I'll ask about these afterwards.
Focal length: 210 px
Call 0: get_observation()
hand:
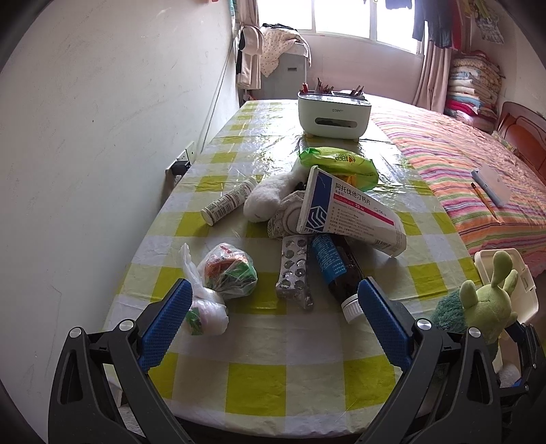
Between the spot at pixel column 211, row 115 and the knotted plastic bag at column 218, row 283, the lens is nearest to the knotted plastic bag at column 218, row 283.
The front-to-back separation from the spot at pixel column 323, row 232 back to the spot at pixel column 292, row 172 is 8 centimetres.
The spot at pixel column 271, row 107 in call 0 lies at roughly 81 centimetres from the camera.
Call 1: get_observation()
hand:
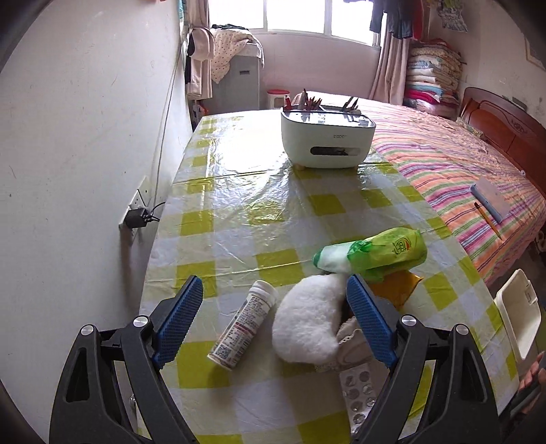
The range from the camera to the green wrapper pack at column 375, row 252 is 18 centimetres.
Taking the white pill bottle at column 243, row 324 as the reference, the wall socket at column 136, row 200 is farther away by 39 centimetres.
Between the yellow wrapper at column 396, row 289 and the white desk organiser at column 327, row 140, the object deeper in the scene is the white desk organiser.
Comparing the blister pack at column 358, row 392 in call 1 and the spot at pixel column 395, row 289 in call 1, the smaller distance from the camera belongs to the blister pack at column 358, row 392 in call 1.
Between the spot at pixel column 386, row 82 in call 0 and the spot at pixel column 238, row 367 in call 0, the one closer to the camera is the spot at pixel column 238, row 367 in call 0.
